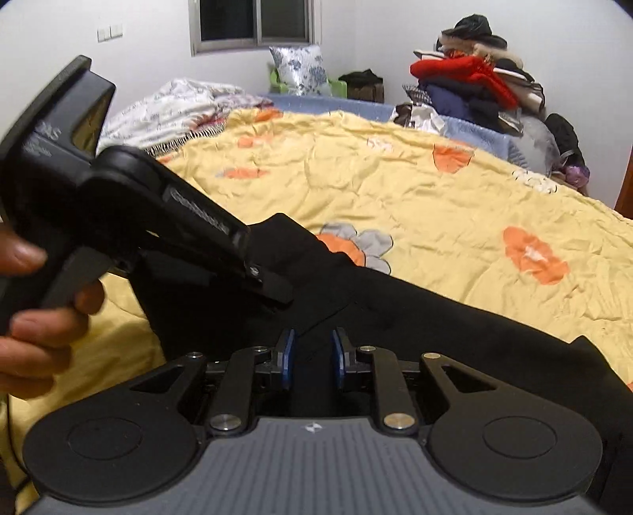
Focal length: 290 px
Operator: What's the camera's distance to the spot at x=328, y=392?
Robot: Roughly 14.0 cm.
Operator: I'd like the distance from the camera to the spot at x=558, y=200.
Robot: I'd estimate 39.5 cm.
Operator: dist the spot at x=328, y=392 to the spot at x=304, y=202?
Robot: Roughly 26.5 cm.
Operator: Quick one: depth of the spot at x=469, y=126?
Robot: About 80.2 cm from the camera.
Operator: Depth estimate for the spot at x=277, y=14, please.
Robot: Close to 180.3 cm.
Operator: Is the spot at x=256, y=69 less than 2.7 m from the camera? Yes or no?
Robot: yes
